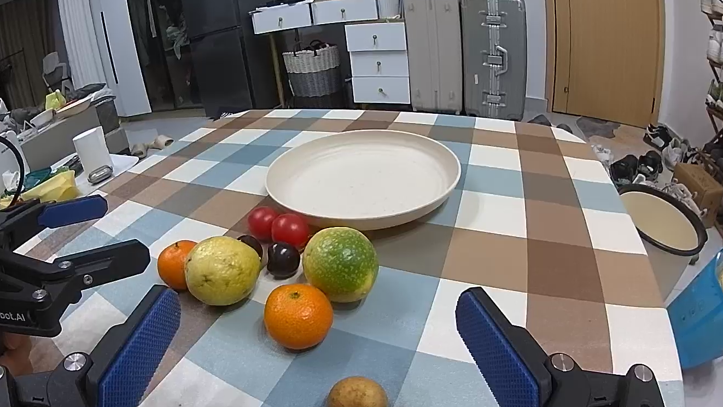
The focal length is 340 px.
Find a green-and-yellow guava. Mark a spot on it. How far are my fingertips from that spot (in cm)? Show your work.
Where the fingertips would meet: pixel (320, 290), depth ≈ 12.9 cm
Green-and-yellow guava: pixel (339, 264), depth ≈ 19.4 cm
Ahead = object depth - fingertip depth = 19.4 - 12.9 = 6.5 cm
Right of the fingertips ≈ 1.2 cm
Down from the fingertips ≈ 0.2 cm
Total distance = √(ahead² + right² + down²) = √(6.5² + 1.2² + 0.2²) = 6.6 cm
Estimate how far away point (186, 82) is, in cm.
255.9
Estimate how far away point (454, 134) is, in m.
0.447
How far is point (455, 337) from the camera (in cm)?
17.9
